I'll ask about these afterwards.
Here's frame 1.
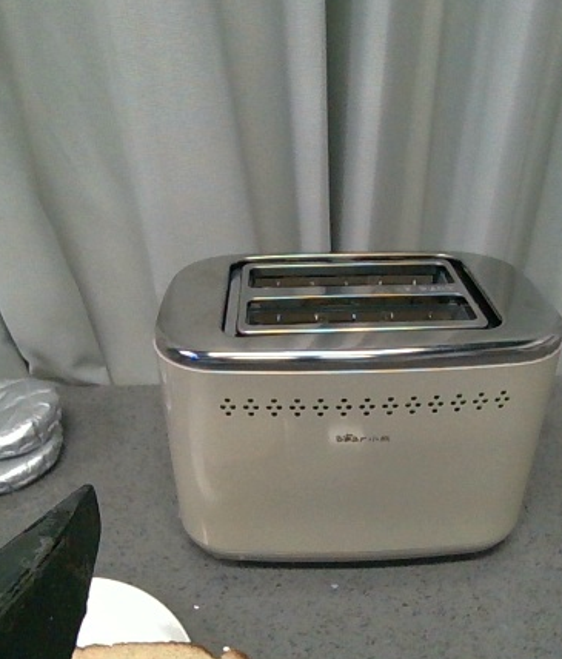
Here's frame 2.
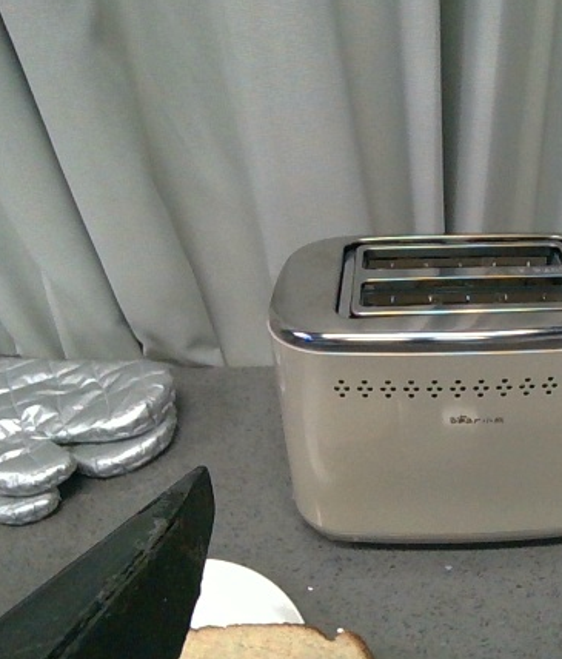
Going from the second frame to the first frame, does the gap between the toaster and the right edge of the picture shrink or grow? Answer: Grow
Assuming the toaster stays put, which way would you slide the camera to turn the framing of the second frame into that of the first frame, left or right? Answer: Right
